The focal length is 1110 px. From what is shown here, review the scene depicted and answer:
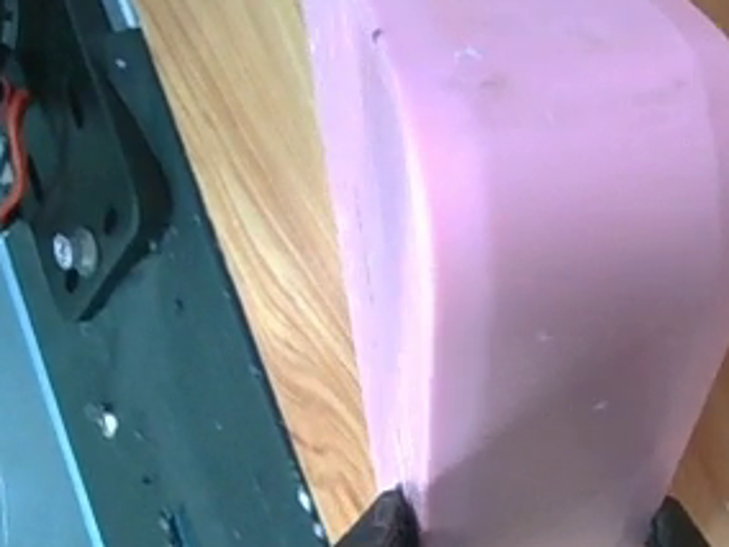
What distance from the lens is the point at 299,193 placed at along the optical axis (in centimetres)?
25.9

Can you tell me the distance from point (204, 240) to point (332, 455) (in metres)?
0.071

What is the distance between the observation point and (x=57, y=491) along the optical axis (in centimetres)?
39.7

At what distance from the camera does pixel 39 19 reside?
1.103 feet

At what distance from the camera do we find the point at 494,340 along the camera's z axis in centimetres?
9.7

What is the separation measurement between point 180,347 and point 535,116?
23.3 cm

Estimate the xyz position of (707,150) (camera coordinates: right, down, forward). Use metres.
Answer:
(0.029, -0.010, 0.090)

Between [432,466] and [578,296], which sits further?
[432,466]

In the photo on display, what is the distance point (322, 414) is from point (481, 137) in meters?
0.178

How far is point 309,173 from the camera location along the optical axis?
0.837 feet

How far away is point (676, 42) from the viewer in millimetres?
94

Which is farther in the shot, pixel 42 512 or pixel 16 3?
pixel 42 512

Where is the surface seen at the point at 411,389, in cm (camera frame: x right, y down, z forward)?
(0.5, 1.2, 11.6)

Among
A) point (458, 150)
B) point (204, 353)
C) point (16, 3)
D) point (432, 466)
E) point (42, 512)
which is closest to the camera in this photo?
point (458, 150)

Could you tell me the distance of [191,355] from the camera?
0.309 metres

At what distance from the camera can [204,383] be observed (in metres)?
0.305

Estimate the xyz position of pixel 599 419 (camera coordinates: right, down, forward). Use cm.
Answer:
(2.3, 1.5, 10.8)

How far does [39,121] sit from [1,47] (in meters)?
0.023

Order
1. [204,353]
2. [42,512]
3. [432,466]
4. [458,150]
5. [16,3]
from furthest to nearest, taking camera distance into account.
1. [42,512]
2. [16,3]
3. [204,353]
4. [432,466]
5. [458,150]

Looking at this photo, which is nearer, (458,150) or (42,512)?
(458,150)

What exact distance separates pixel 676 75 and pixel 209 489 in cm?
23.8

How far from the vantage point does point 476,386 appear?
0.102 meters

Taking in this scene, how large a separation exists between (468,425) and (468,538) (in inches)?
0.99
